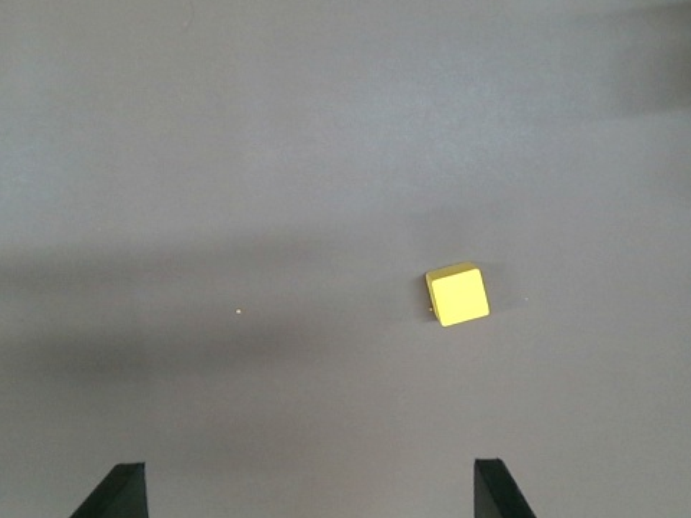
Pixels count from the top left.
| the yellow block axial distance ahead of gripper | 39.0 cm |
| sideways alignment to the yellow block | Right: 12.3 cm |
